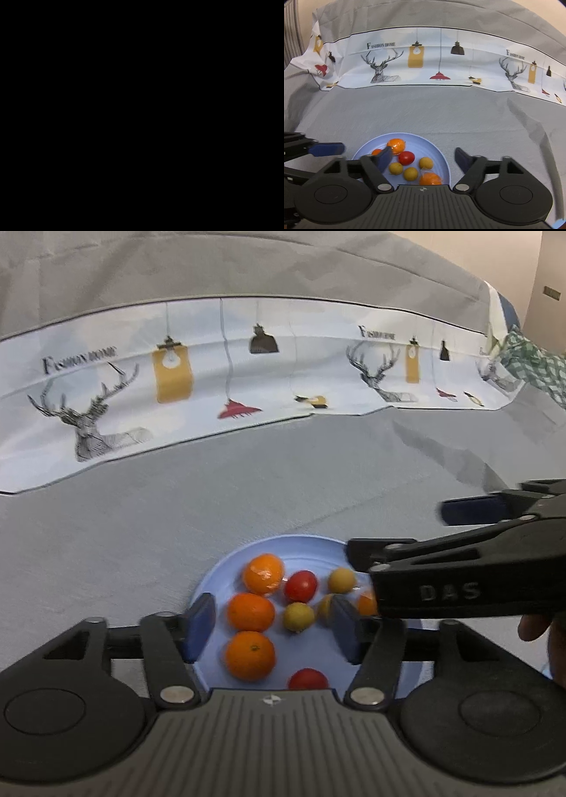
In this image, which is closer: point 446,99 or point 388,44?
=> Point 446,99
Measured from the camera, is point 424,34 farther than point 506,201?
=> Yep
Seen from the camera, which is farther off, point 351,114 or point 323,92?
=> Point 323,92
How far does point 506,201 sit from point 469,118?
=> 334 millimetres
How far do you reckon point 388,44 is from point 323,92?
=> 343 millimetres
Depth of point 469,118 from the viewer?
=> 360 millimetres
